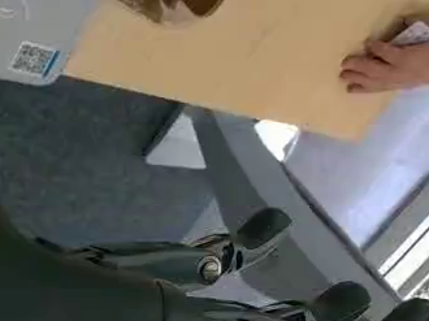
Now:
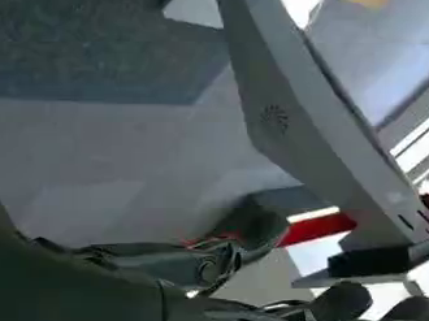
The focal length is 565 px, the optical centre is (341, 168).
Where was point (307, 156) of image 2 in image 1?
[299, 286]
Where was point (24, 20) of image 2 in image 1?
[11, 180]
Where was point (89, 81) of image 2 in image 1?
[74, 232]
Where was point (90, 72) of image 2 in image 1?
[75, 223]
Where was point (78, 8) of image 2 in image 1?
[64, 164]
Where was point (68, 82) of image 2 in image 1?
[53, 236]
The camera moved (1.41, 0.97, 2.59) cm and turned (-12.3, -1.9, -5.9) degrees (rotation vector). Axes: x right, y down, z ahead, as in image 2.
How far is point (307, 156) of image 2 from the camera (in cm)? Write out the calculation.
Same point in image 1: (299, 286)
Lens distortion: small
With the camera's turn undone = (299, 286) rotated by (12.3, 1.9, 5.9) degrees = (313, 159)
Parallax in x = 313 - 307 = 6 px, too small to triangulate
Estimated depth ≈ 140.5 cm
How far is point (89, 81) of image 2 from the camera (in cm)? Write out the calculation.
Same point in image 1: (74, 232)
Lens distortion: small
With the camera's turn undone = (74, 232) rotated by (12.3, 1.9, 5.9) degrees = (97, 84)
Parallax in x = 97 - 89 = 8 px, too small to triangulate
Estimated depth ≈ 171.5 cm
